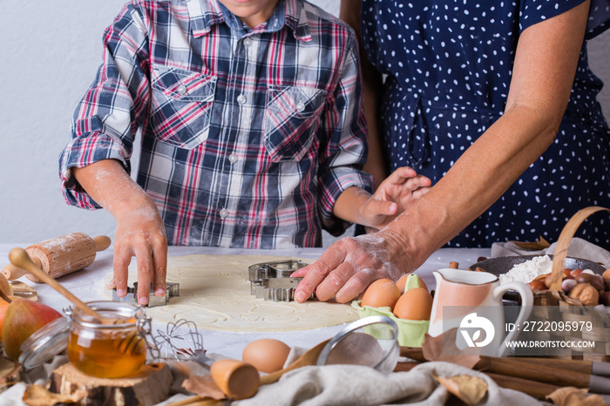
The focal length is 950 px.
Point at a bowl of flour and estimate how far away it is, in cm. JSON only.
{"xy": [528, 269], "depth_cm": 127.5}
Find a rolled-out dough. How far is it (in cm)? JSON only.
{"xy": [234, 300], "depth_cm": 136.2}
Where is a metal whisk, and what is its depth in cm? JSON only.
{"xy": [194, 350], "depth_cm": 113.3}
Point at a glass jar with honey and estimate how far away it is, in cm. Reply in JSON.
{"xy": [94, 341], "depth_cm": 95.8}
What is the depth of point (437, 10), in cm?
175.6
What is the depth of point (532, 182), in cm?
178.5
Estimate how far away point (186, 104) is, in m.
1.757
